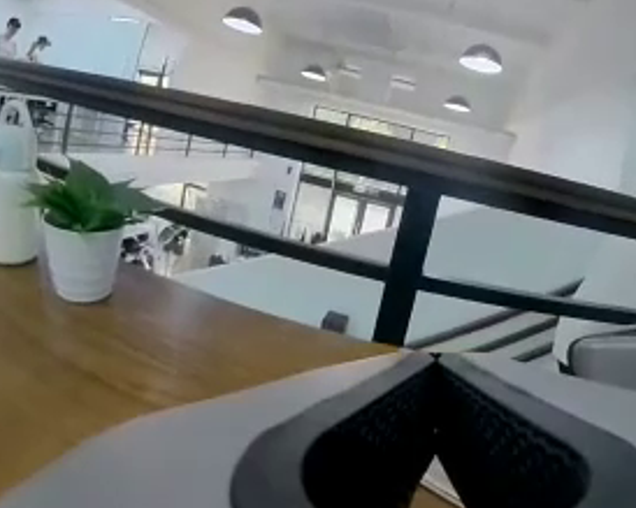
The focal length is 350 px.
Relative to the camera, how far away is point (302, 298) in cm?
243.9

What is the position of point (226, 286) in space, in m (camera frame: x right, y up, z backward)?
(-0.633, -0.229, -2.570)

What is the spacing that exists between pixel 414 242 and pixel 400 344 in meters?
0.198

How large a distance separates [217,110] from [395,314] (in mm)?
494

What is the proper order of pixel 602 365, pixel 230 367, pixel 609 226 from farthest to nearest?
pixel 609 226
pixel 230 367
pixel 602 365

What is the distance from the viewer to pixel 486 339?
7.016ft

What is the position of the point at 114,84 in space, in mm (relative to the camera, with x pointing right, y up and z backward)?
(-453, 330, -697)

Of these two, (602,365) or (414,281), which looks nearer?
(602,365)

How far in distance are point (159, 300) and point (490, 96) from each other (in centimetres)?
593.4

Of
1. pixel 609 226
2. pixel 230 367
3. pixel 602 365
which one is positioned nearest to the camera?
pixel 602 365

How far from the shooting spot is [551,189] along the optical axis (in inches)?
19.24

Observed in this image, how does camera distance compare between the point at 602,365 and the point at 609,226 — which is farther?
the point at 609,226

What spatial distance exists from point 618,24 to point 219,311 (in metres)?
4.098

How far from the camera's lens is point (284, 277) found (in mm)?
2490

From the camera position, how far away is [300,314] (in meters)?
2.427

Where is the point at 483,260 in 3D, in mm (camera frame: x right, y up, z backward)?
(1015, -72, -2045)

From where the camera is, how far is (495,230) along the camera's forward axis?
6.579ft

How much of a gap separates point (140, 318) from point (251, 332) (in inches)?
5.58

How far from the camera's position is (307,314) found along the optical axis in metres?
2.417

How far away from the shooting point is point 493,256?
2.028 m

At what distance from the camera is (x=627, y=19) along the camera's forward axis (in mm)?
1955

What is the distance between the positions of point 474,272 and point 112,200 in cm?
203.9
